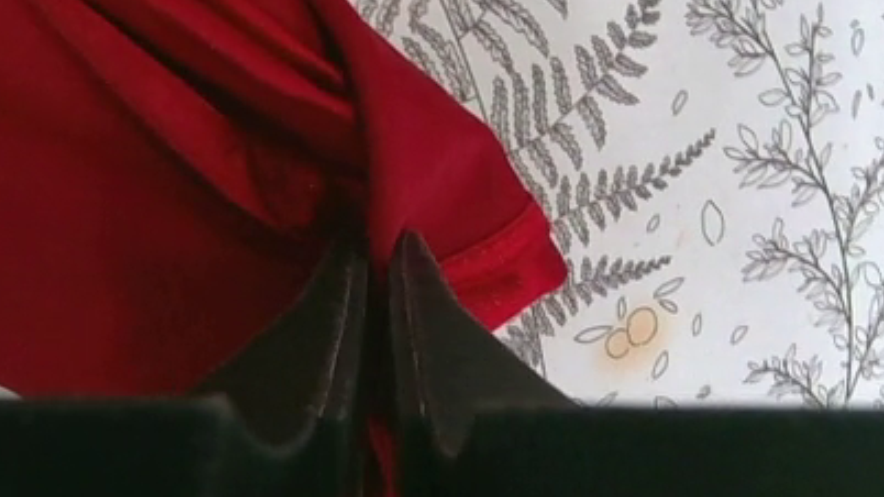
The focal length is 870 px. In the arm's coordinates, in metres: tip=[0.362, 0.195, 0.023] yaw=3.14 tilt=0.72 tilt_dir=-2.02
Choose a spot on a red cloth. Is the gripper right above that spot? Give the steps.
Red cloth: at (38, 108)
Spot straight below the gripper: (361, 234)
Error right in the picture ≈ -0.053 m
Error up in the picture ≈ 0.029 m
Picture right, in the arm's axes = (cos(yaw), sin(yaw)) = (cos(3.14), sin(3.14)) = (-1.000, 0.002)
Picture up, in the arm's axes = (-sin(yaw), cos(yaw)) = (-0.002, -1.000)
Move = error right · picture right + error up · picture up = -0.053 · (-1.000, 0.002) + 0.029 · (-0.002, -1.000) = (0.053, -0.029) m
Target = tip + move = (0.362, 0.195) + (0.053, -0.029) = (0.415, 0.166) m
Length of the move = √(0.053² + (-0.029)²) = 0.060 m
Lined up (within 0.02 m)? 0.060 ≥ 0.02, so no
